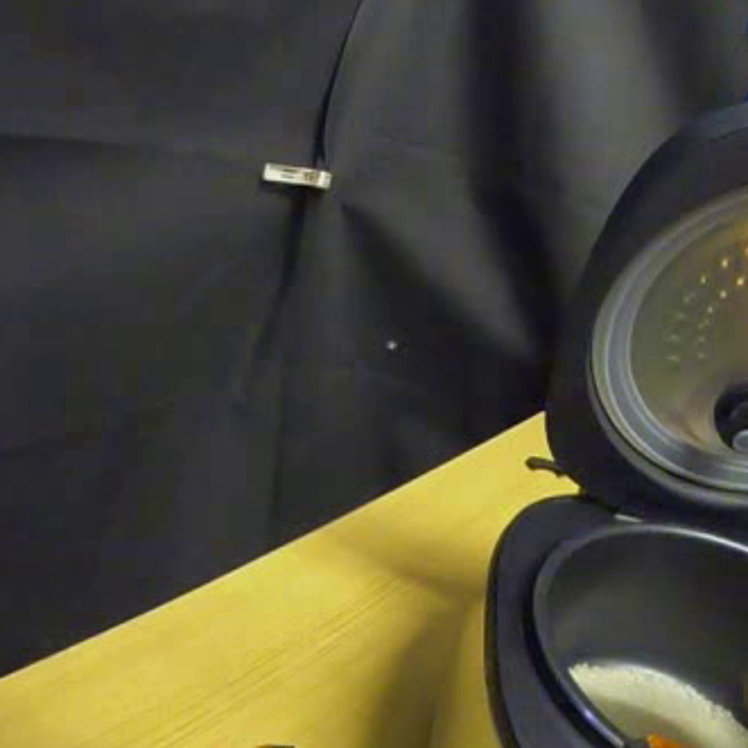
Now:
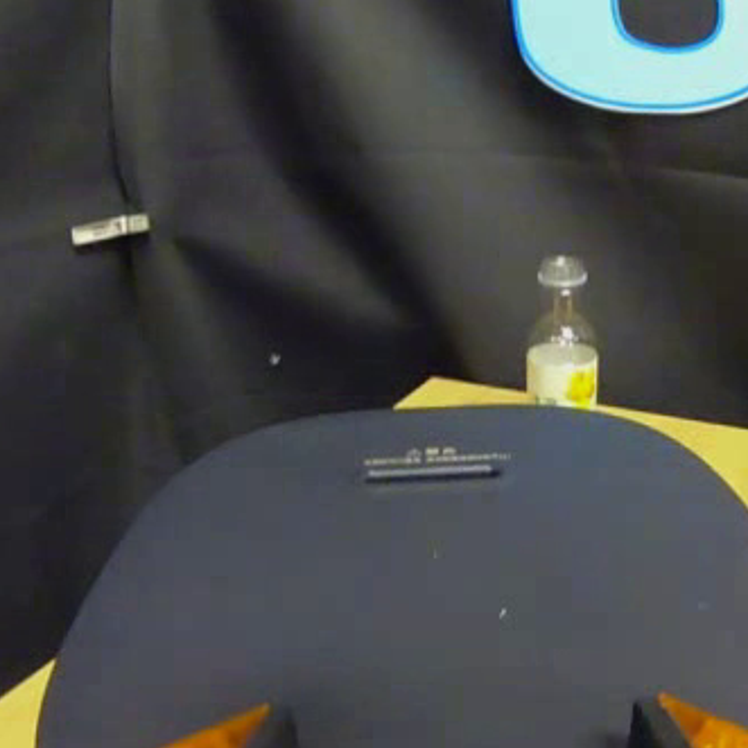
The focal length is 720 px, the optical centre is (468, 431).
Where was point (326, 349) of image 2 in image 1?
[440, 351]
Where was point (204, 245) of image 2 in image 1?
[370, 221]
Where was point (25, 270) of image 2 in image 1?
[208, 185]
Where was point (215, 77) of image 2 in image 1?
[445, 75]
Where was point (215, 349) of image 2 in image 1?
[343, 319]
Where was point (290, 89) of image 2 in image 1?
[512, 113]
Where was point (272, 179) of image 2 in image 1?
[463, 186]
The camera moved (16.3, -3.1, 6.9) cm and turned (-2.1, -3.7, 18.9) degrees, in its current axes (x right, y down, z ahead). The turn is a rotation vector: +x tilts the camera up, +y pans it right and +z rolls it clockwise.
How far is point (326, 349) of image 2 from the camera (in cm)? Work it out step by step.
Match in image 1: (440, 351)
Lens distortion: too large to triangulate
Depth by eye ≈ 85.6 cm
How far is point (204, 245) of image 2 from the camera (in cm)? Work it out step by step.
Match in image 1: (370, 221)
Lens distortion: too large to triangulate
Depth by eye ≈ 82.5 cm
